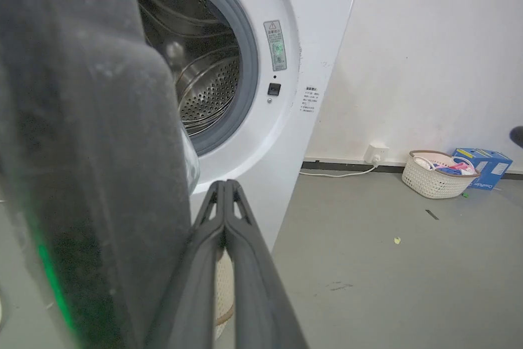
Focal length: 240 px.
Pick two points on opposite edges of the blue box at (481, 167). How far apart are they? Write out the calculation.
Actual size ≈ 21.7 cm
Edges: (479, 189), (483, 149)
Size in the image = √((483 − 479)² + (189 − 149)²) = 40 px
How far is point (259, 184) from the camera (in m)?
0.550
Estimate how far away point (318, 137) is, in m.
1.124
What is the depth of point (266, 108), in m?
0.477
